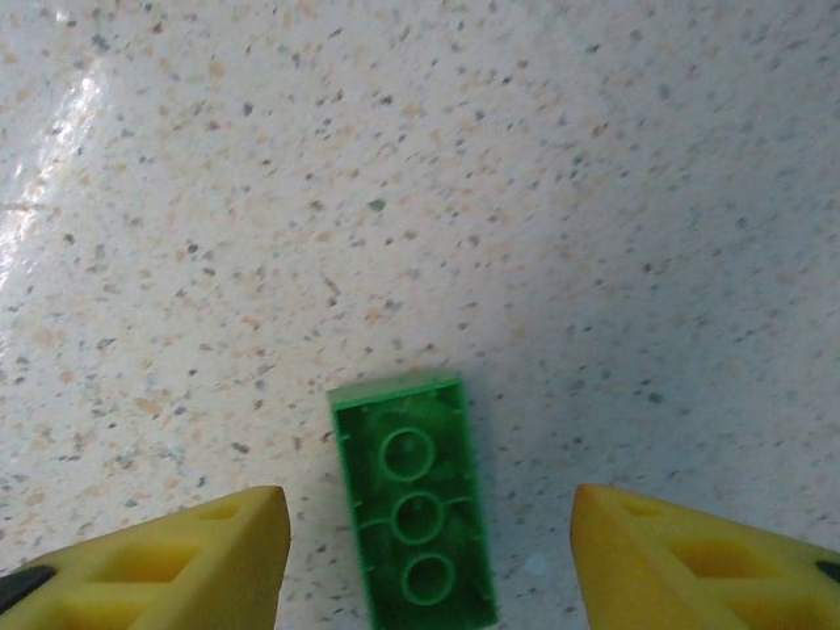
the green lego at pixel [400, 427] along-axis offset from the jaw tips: 1.2 inches
